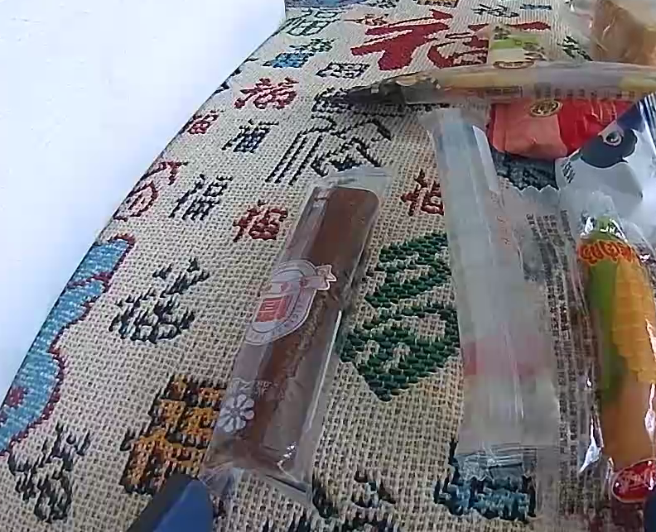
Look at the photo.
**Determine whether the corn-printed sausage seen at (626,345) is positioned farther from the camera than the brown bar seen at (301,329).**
no

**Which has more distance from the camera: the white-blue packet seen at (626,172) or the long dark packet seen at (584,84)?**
the long dark packet

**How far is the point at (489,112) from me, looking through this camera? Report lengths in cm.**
approx. 19.0 centimeters

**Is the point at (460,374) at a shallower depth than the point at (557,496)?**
no

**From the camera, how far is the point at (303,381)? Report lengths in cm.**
approx. 11.3 centimeters

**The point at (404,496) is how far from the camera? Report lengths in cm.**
approx. 10.4 centimeters

